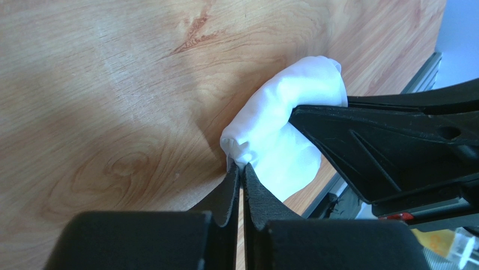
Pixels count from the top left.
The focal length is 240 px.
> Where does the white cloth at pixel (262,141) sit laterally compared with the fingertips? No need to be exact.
Right 1 cm.
